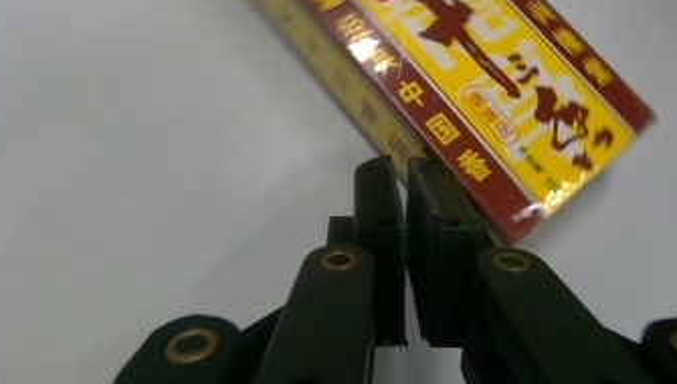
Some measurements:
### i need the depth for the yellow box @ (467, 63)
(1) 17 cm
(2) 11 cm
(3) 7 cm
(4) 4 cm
2

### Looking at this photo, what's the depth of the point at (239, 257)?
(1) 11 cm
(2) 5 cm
1

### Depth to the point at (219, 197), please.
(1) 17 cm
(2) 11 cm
2

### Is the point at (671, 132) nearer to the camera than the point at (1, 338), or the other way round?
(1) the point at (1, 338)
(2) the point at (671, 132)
1

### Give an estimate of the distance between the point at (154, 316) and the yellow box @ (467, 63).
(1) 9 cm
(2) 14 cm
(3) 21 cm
1

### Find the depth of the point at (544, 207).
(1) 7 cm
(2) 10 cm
2

